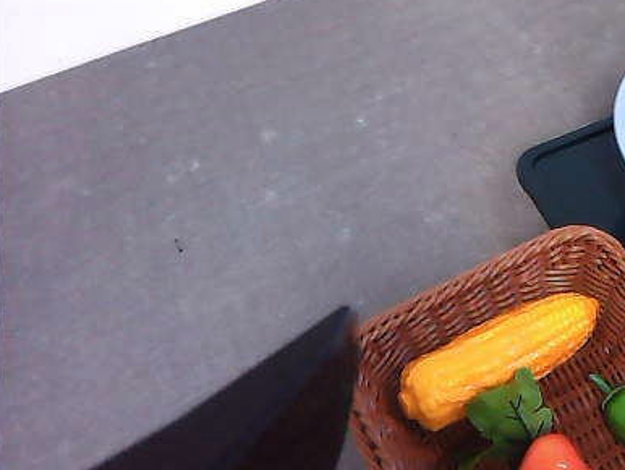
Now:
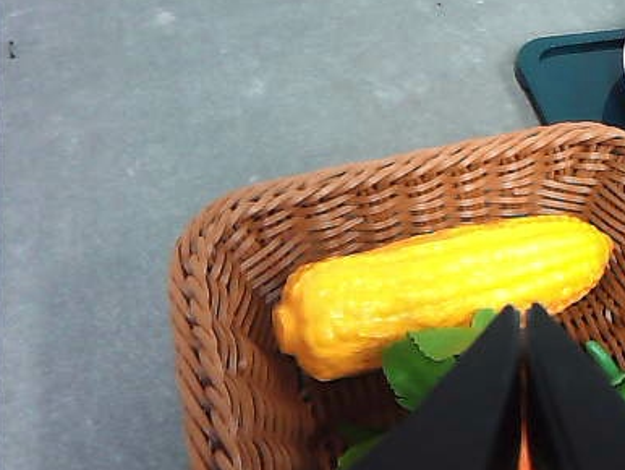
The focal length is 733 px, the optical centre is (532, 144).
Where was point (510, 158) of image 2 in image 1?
[521, 263]
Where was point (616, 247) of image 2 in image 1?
[601, 304]
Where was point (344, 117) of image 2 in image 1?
[407, 243]
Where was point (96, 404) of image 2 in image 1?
hidden
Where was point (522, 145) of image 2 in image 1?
[526, 253]
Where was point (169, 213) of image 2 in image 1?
hidden
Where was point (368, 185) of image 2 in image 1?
[436, 304]
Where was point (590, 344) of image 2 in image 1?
[592, 375]
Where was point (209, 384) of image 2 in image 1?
[375, 447]
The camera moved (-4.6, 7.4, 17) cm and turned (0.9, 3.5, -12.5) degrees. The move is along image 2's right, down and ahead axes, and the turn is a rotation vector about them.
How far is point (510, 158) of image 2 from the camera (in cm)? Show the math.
Match in image 1: (521, 263)
Lens distortion: small
Corrected for the turn = (521, 263) rotated by (-0.9, -3.5, 12.5) degrees = (449, 265)
Disparity in y = 265 - 158 = 107 px
Pixels from centre = 265 - 144 = 121 px
Depth = (focal length * move down - pixels from centre * move ahead) / disparity = (733 * 7.4 - 121 * 17) / 107 = (5424.2 - 2057) / 107 = 3367.2 / 107 = 31.5 cm
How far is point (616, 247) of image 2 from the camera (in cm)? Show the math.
Match in image 1: (601, 304)
Lens distortion: small
Corrected for the turn = (601, 304) rotated by (-0.9, -3.5, 12.5) degrees = (519, 322)
Disparity in x = 519 - 616 = -97 px
Pixels from centre = 519 - 532 = -13 px
Depth = (focal length * move right - pixels from centre * move ahead) / disparity = (733 * (-4.6) - (-13) * 17) / (-97) = (-3371.8 - (-221)) / (-97) = -3150.8 / (-97) = 32.5 cm
